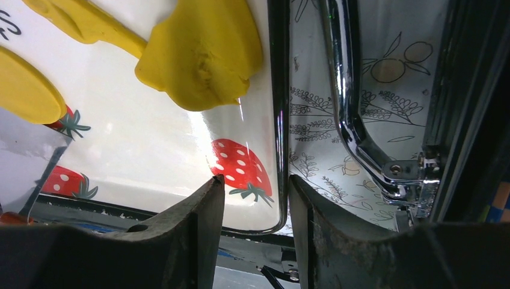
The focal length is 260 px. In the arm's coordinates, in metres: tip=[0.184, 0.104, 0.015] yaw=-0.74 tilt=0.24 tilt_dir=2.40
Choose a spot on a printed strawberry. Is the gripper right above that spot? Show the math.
Printed strawberry: pixel (238, 164)
Spot straight below the gripper: (259, 166)
Error right in the picture: about -0.013 m
Error up in the picture: about -0.002 m
Picture right, in the arm's axes = (cos(yaw), sin(yaw)) = (cos(-0.74), sin(-0.74)) = (0.738, -0.674)
Picture up, in the arm's axes = (-sin(yaw), cos(yaw)) = (0.674, 0.738)
Move = error right * picture right + error up * picture up = -0.013 * (0.738, -0.674) + (-0.002) * (0.674, 0.738) = (-0.011, 0.007) m
Goal = tip + move = (0.184, 0.104) + (-0.011, 0.007) = (0.173, 0.111) m
Distance to move = sqrt((-0.011)^2 + 0.007^2) = 0.013 m
Lined up (within 0.02 m)? 0.013 < 0.02, so yes
